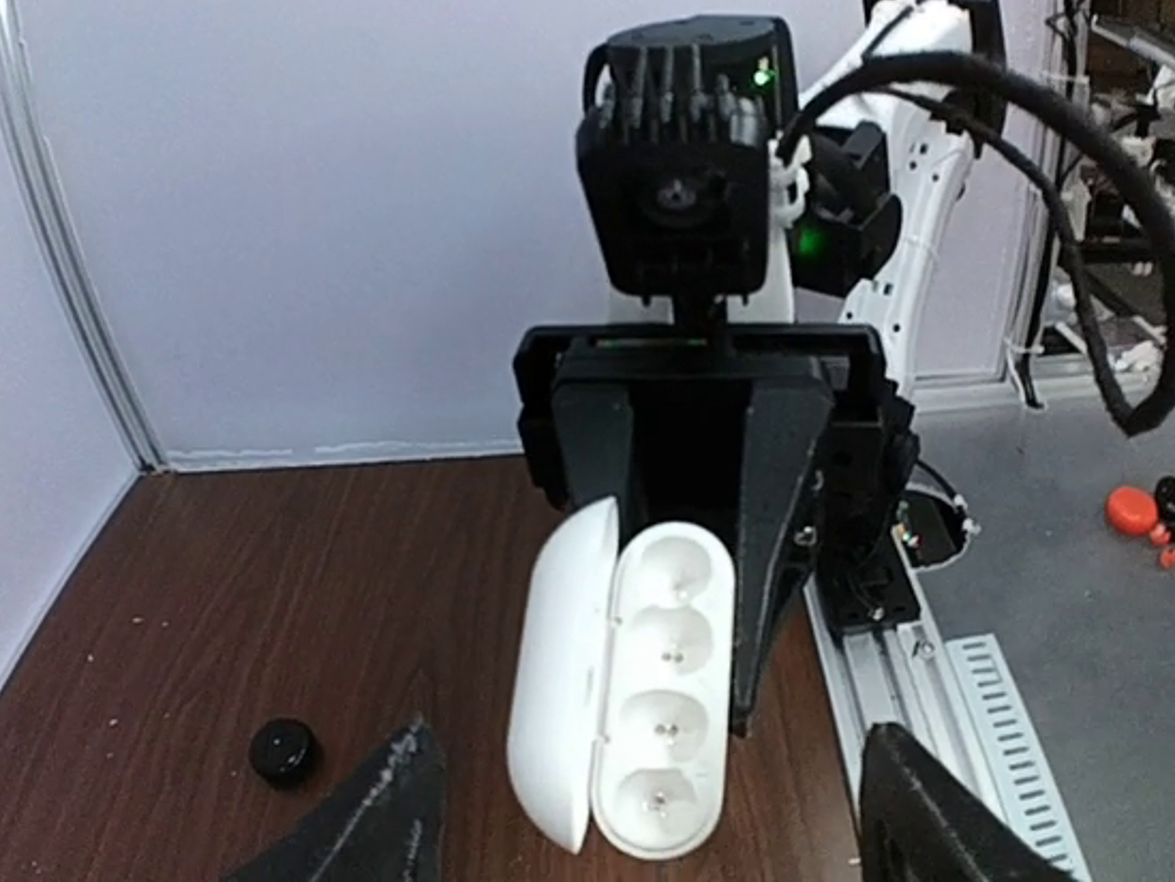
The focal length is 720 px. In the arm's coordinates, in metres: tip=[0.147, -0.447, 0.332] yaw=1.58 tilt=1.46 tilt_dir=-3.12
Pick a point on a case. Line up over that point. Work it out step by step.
Case: at (617, 741)
Spot straight below the gripper: (666, 844)
Gap right in the picture ≈ -0.008 m
Gap up in the picture ≈ 0.015 m
Picture right, in the arm's axes = (cos(yaw), sin(yaw)) = (cos(1.58), sin(1.58)) = (-0.009, 1.000)
Picture up, in the arm's axes = (-sin(yaw), cos(yaw)) = (-1.000, -0.009)
Move = gap right · picture right + gap up · picture up = -0.008 · (-0.009, 1.000) + 0.015 · (-1.000, -0.009) = (-0.015, -0.008) m
Goal = tip + move = (0.147, -0.447) + (-0.015, -0.008) = (0.132, -0.455) m
Distance to move = √((-0.015)² + (-0.008)²) = 0.017 m
Lined up already (within 0.02 m)? 0.017 < 0.02, so yes
